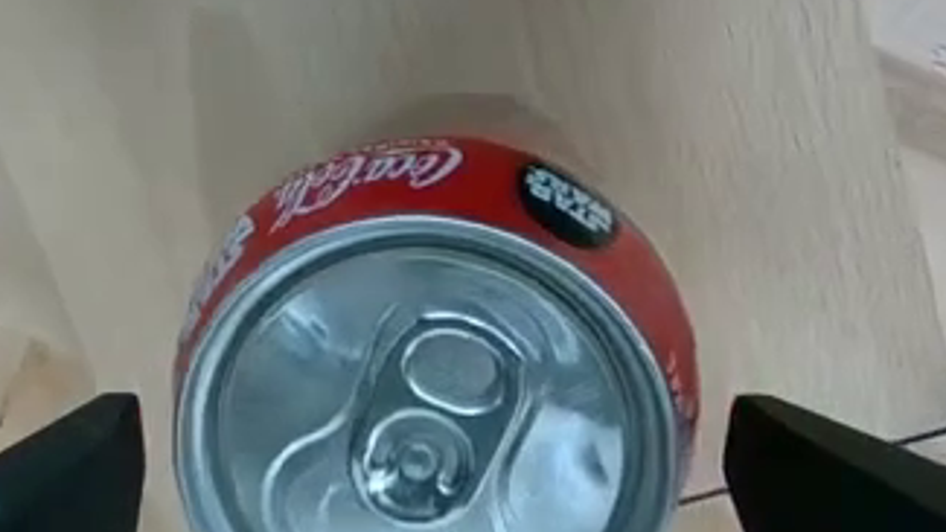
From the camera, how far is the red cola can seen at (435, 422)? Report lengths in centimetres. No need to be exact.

10

